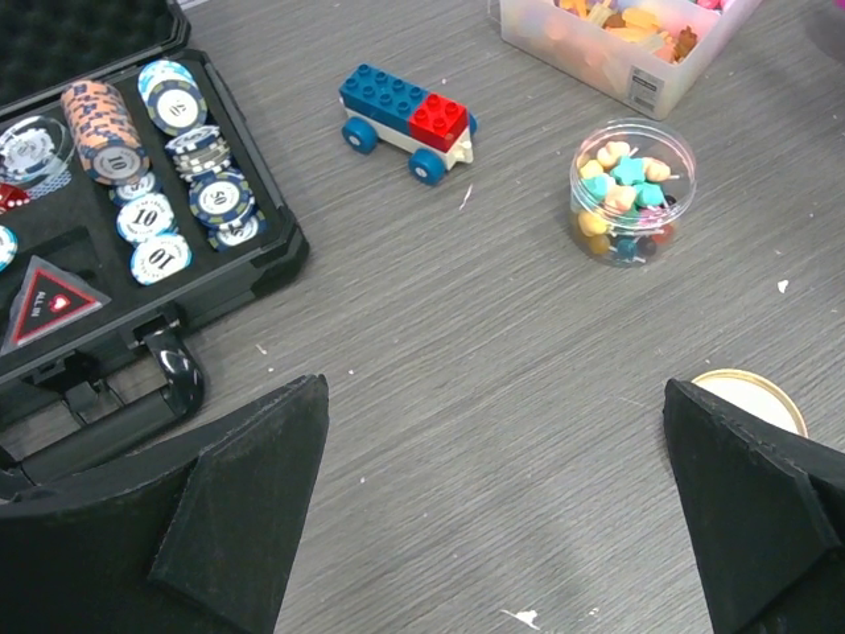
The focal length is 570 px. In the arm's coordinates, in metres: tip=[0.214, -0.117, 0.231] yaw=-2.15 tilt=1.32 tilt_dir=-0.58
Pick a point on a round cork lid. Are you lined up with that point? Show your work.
Round cork lid: at (761, 394)
Spot straight below the gripper: (510, 505)
Gap right in the picture ≈ 0.164 m
Gap up in the picture ≈ 0.068 m
Picture right, in the arm's axes = (cos(yaw), sin(yaw)) = (cos(-2.15), sin(-2.15)) = (-0.547, -0.837)
Picture up, in the arm's axes = (-sin(yaw), cos(yaw)) = (0.837, -0.547)
Move = gap right × picture right + gap up × picture up = 0.164 × (-0.547, -0.837) + 0.068 × (0.837, -0.547) = (-0.033, -0.174) m
Goal = tip + move = (0.214, -0.117) + (-0.033, -0.174) = (0.181, -0.291) m
Distance to move = √((-0.033)² + (-0.174)²) = 0.177 m
Lined up (within 0.02 m)? 0.177 ≥ 0.02, so no
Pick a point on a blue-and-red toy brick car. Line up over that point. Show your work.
Blue-and-red toy brick car: at (407, 116)
Spot straight below the gripper: (510, 505)
Gap right in the picture ≈ -0.072 m
Gap up in the picture ≈ 0.265 m
Picture right, in the arm's axes = (cos(yaw), sin(yaw)) = (cos(-2.15), sin(-2.15)) = (-0.547, -0.837)
Picture up, in the arm's axes = (-sin(yaw), cos(yaw)) = (0.837, -0.547)
Move = gap right × picture right + gap up × picture up = -0.072 × (-0.547, -0.837) + 0.265 × (0.837, -0.547) = (0.261, -0.085) m
Goal = tip + move = (0.214, -0.117) + (0.261, -0.085) = (0.475, -0.202) m
Distance to move = √(0.261² + (-0.085)²) = 0.274 m
Lined up before moving (within 0.02 m)? 0.274 ≥ 0.02, so no
